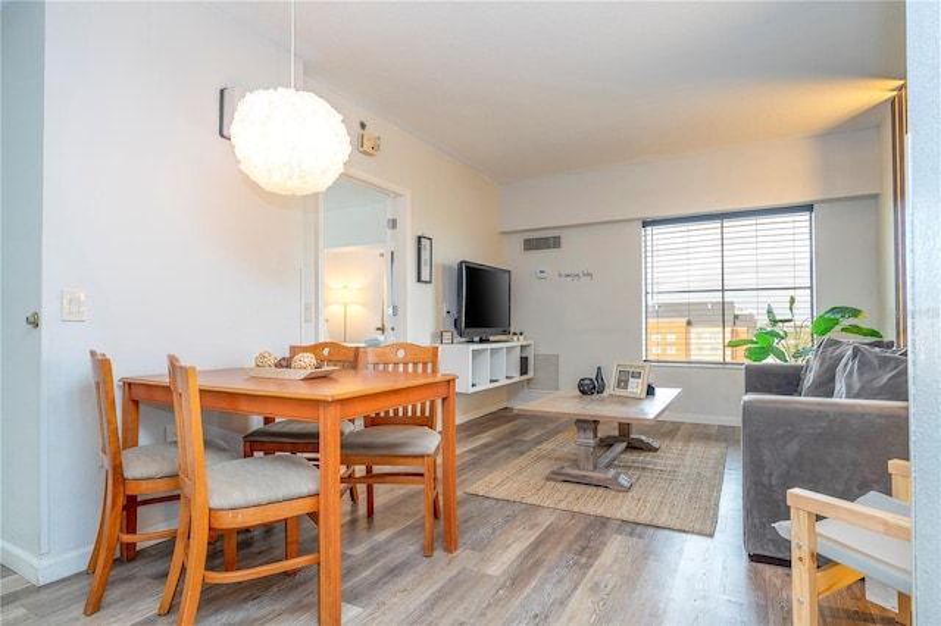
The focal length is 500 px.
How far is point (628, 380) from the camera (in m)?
3.814
